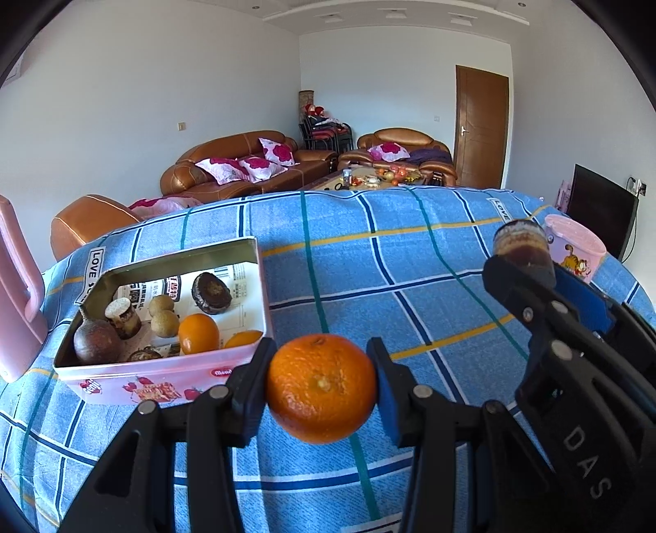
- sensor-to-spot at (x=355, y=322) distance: 211 mm
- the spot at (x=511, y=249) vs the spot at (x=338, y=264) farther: The spot at (x=338, y=264)
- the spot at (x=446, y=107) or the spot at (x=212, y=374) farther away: The spot at (x=446, y=107)
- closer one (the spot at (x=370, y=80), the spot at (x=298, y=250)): The spot at (x=298, y=250)
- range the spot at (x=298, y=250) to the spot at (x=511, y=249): 223 mm
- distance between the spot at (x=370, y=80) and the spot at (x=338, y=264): 4268 mm
